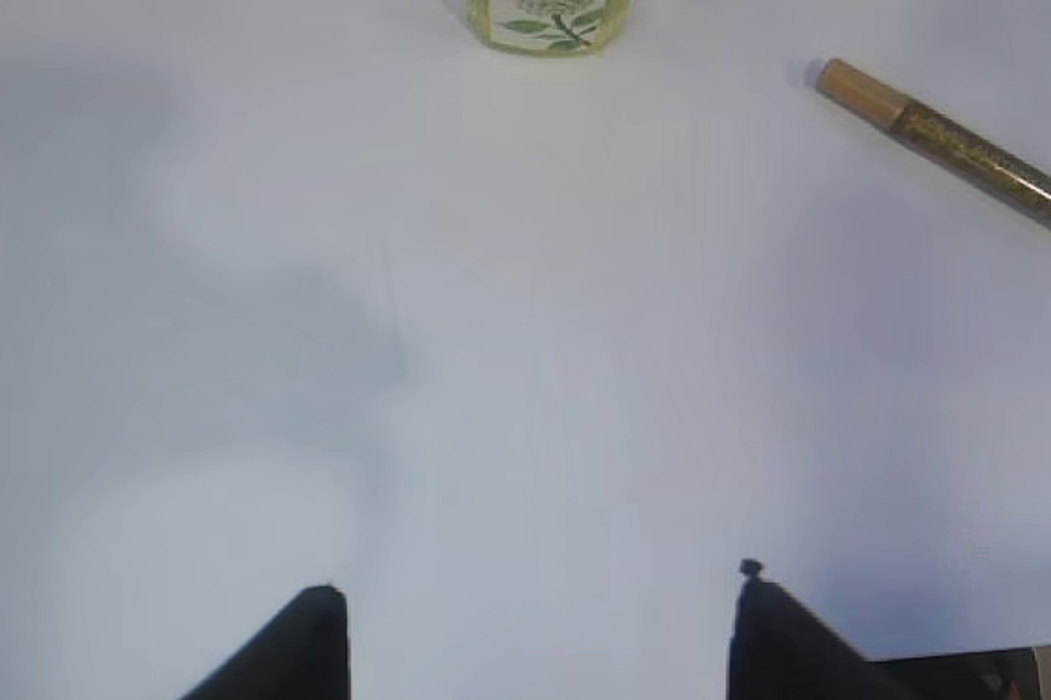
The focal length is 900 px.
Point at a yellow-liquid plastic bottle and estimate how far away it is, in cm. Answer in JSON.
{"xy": [577, 32], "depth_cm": 32.6}
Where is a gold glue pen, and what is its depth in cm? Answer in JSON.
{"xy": [912, 124], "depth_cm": 34.1}
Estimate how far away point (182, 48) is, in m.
0.342
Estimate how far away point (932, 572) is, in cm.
34.6
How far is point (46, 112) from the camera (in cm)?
33.9
